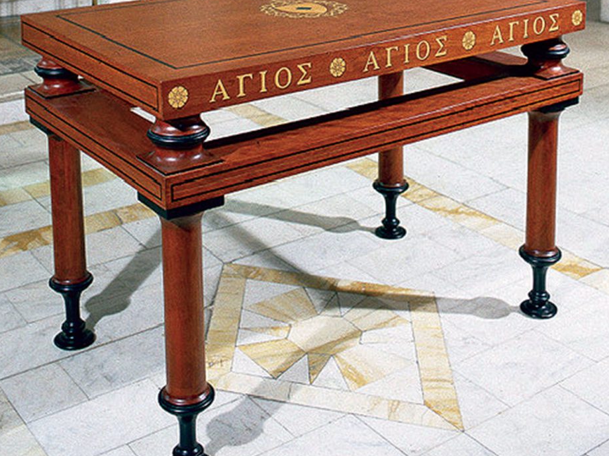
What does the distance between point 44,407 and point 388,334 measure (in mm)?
1043

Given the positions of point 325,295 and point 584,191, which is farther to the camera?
point 584,191

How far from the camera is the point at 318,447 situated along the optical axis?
8.26 ft

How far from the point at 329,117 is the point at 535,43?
729 millimetres

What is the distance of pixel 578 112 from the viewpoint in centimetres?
534

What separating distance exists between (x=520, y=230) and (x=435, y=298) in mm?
699

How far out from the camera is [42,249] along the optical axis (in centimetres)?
368

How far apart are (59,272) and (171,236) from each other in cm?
80

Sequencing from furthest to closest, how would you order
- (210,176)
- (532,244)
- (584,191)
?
(584,191), (532,244), (210,176)

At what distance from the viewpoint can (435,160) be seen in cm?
462

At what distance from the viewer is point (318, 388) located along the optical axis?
9.12ft

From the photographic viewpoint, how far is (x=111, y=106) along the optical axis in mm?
2542

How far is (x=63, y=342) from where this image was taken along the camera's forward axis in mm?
3002

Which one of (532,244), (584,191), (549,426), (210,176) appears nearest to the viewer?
(210,176)

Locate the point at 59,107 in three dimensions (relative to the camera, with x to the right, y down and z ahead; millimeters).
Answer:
(-628, -310, 2556)

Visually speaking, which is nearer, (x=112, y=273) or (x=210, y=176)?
(x=210, y=176)

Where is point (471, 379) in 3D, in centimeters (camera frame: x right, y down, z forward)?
(47, 43, 282)

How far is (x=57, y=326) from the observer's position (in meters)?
3.13

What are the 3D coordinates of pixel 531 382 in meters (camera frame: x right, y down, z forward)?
(0.64, 0.44, 2.80)

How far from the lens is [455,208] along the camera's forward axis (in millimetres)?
4043

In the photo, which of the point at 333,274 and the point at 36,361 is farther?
the point at 333,274

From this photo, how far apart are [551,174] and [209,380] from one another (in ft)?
3.85

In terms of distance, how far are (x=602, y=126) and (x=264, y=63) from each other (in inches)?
132
